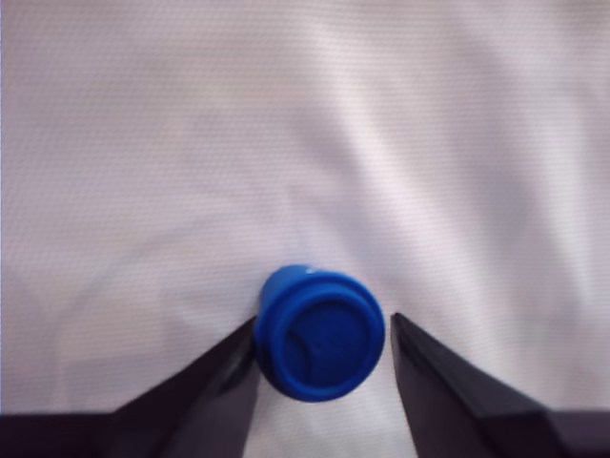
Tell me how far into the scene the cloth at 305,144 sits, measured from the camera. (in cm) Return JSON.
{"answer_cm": 14.8}
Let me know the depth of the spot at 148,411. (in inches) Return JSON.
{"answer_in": 3.2}
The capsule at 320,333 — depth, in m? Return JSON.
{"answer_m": 0.110}
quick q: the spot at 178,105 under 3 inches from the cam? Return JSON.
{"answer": false}
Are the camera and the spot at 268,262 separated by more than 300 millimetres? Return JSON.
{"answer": false}
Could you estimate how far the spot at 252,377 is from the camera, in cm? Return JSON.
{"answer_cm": 11.5}
